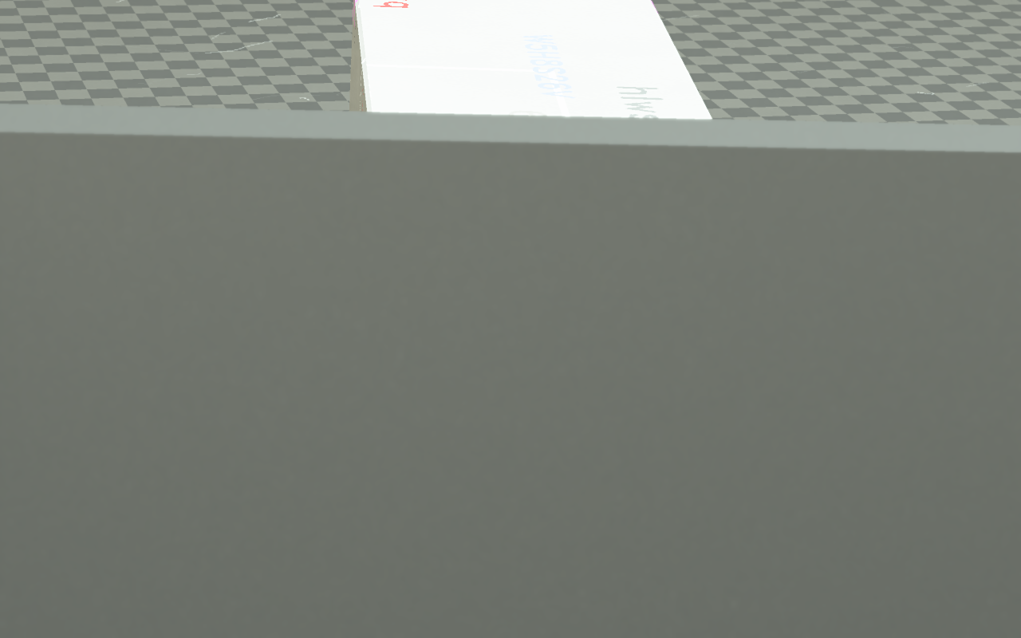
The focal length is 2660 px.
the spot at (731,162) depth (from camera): 31.4 cm
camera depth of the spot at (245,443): 32.0 cm
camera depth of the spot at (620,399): 32.3 cm
